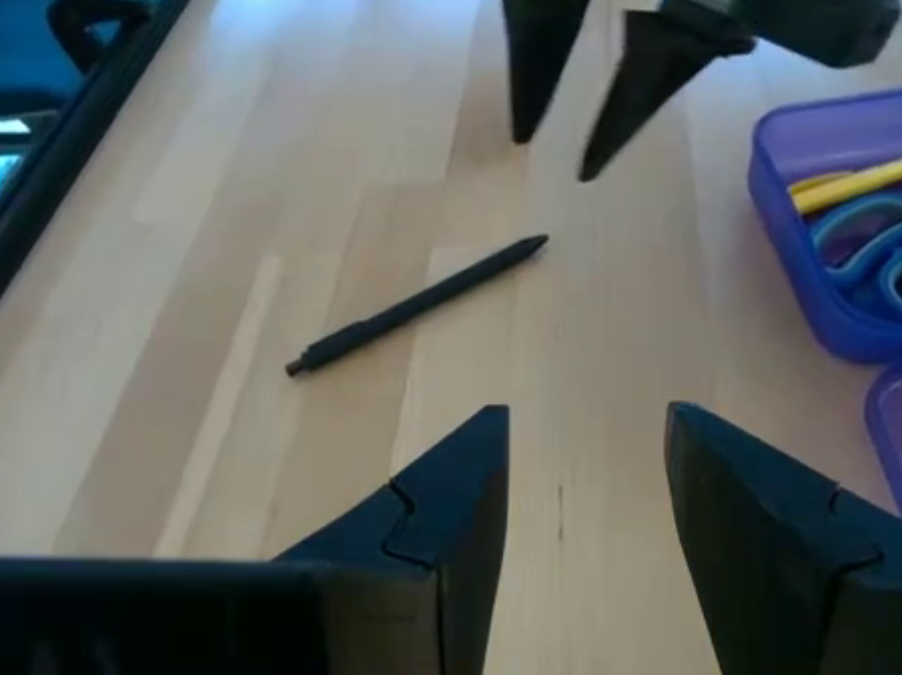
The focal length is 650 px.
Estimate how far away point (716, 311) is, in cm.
31.6
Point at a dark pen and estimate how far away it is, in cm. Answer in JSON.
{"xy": [371, 327], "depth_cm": 32.4}
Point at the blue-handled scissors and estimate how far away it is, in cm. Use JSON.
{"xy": [870, 233], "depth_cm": 32.2}
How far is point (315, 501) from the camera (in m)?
0.280
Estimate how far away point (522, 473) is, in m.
0.278
